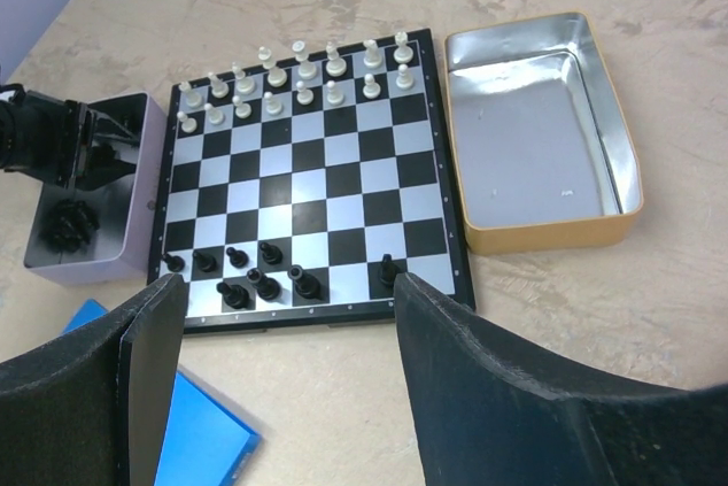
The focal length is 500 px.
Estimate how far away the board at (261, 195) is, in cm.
46.3
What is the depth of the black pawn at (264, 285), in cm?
42.1
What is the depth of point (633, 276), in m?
0.356
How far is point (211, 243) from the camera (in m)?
0.455
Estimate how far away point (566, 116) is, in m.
0.419
